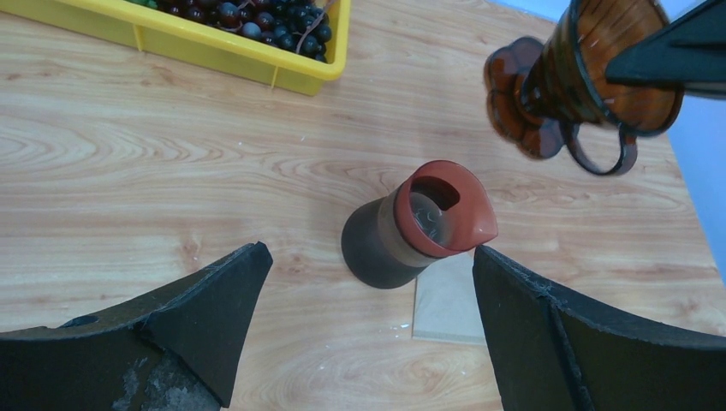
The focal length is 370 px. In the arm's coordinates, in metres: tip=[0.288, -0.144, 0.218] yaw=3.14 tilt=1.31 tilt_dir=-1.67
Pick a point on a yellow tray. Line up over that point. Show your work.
Yellow tray: pixel (114, 20)
Spot straight below the gripper: (283, 314)
Error right in the image ≈ -0.178 m
Error up in the image ≈ 0.231 m
Image right, in the arm's axes = (cos(yaw), sin(yaw)) = (cos(3.14), sin(3.14)) = (-1.000, 0.002)
Image up, in the arm's axes = (-sin(yaw), cos(yaw)) = (-0.002, -1.000)
Move = error right × image right + error up × image up = -0.178 × (-1.000, 0.002) + 0.231 × (-0.002, -1.000) = (0.178, -0.231) m
Goal = tip + move = (0.288, -0.144) + (0.178, -0.231) = (0.466, -0.375) m
Length of the move = √(0.178² + (-0.231)²) = 0.292 m
Lined up already (within 0.02 m)? 0.292 ≥ 0.02, so no
